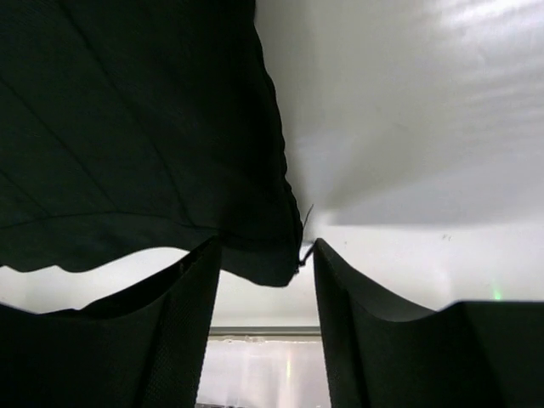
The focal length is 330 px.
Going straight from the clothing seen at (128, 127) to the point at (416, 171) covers 11 centimetres.
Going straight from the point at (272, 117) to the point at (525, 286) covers 17 centimetres.
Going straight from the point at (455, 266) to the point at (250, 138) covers 13 centimetres.
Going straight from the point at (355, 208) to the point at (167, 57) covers 10 centimetres.
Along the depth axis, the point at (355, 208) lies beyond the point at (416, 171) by 2 centimetres.
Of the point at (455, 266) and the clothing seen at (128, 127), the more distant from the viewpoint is the point at (455, 266).
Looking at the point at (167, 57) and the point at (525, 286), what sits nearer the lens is the point at (167, 57).
